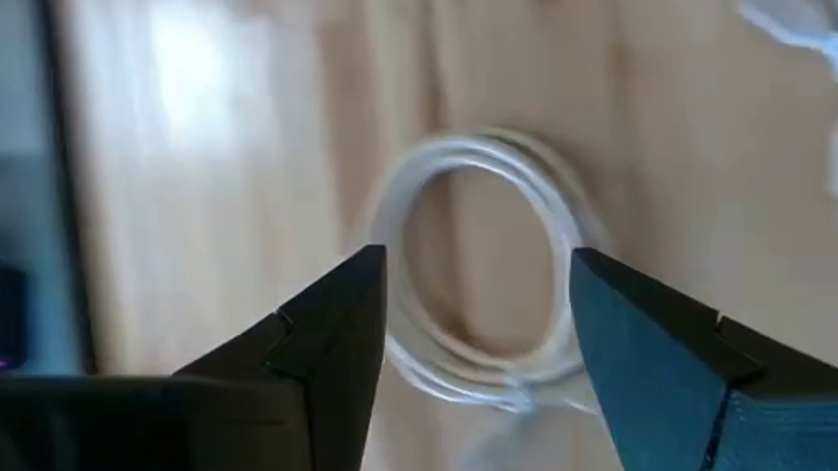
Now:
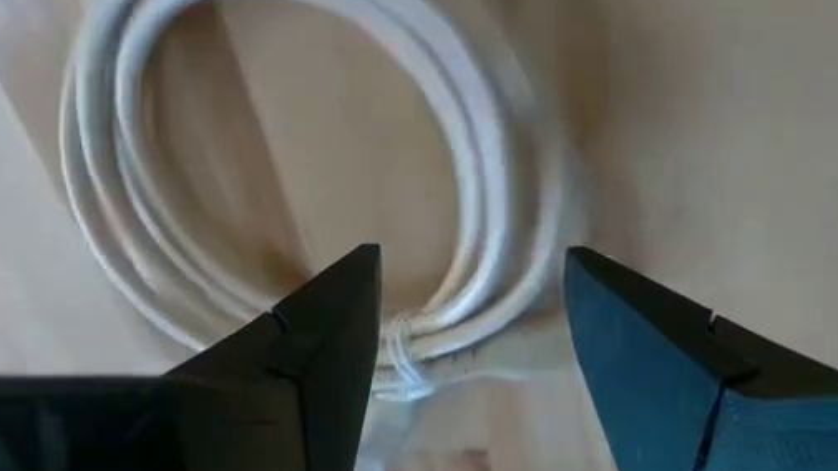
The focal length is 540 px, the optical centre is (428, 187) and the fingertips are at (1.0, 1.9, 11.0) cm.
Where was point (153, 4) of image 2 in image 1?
[421, 174]
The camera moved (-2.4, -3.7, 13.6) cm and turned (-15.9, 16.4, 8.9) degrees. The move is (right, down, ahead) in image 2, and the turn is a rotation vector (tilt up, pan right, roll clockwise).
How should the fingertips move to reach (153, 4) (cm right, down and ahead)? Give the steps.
Same point in image 1: (421, 174)
Lens distortion: small
Without the rotation = (421, 174) rotated by (15.9, -16.4, -8.9) degrees = (242, 28)
Disparity in x = 242 − 153 = 89 px
Pixels from centre = 242 − 428 = -186 px
Depth = (focal length × move right − pixels from centre × move ahead) / disparity = (540 × (-2.4) − (-186) × 13.6) / 89 = (-1296 − (-2529.6)) / 89 = 1233.6 / 89 = 13.9 cm
Right of the camera = (x − centre x) × depth / focal length = (153 − 428) × 13.9 / 540 = -7.1 cm
Down from the camera = (y − centre y) × depth / focal length = (4 − 187) × 13.9 / 540 = -4.7 cm
From the fingertips = (right, down, depth) − fingertips = (-7.1, -4.7, 13.9) − (1.0, 1.9, 11.0) = (-8.1, -6.6, 2.9) cm
Between the fingers? no
